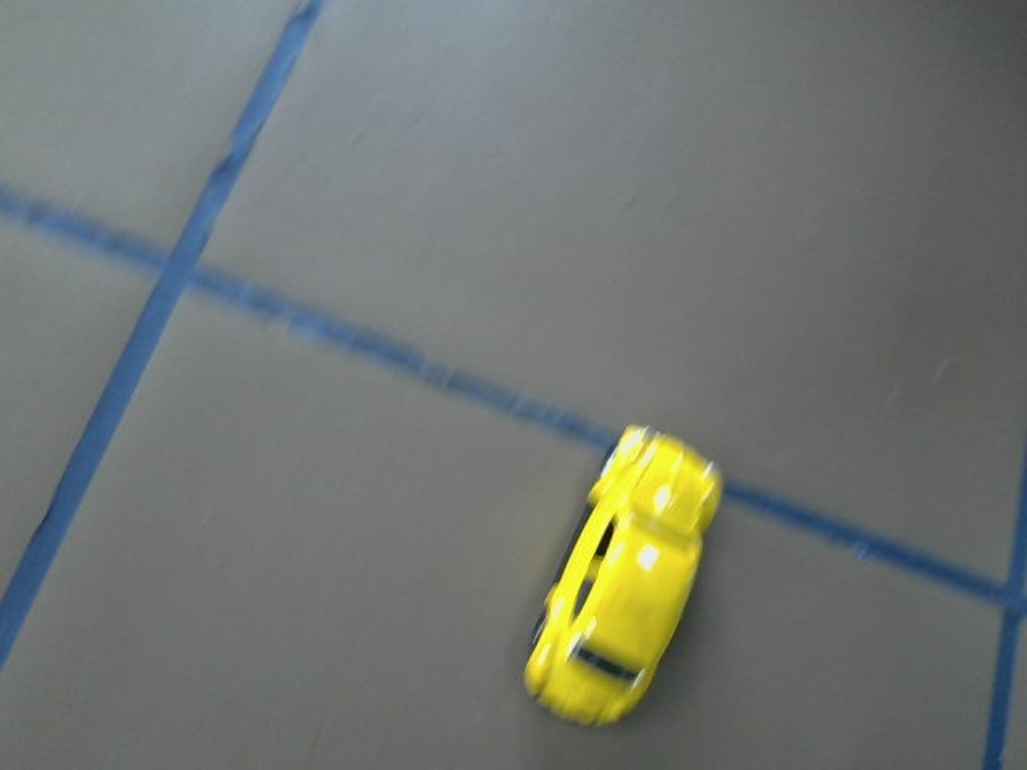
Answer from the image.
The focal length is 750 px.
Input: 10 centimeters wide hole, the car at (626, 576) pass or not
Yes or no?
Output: yes
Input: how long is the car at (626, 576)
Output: 11.3 centimeters.
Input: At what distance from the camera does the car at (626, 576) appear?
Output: Looks like 27.3 centimeters.
